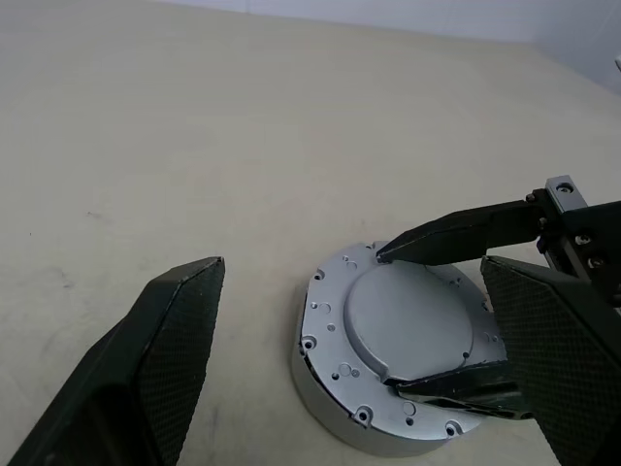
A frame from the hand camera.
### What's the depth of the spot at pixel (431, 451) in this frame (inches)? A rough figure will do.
I'd estimate 6 in.

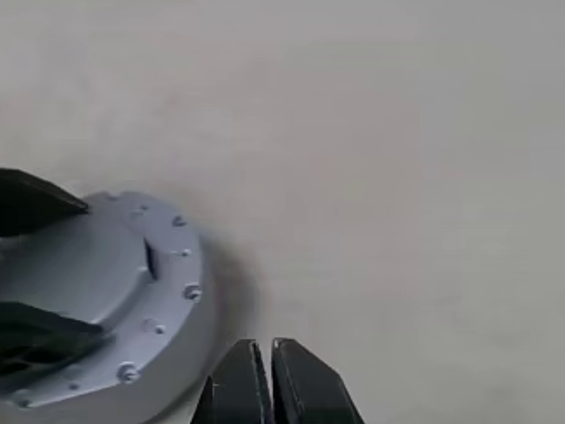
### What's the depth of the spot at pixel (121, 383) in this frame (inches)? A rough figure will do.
I'd estimate 7 in.

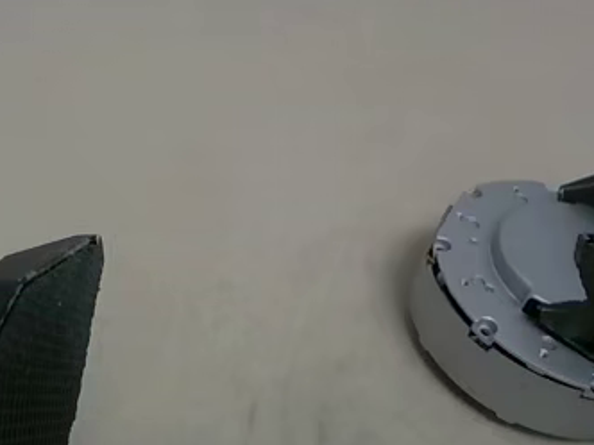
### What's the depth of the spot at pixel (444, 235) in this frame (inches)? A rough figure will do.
I'd estimate 9 in.

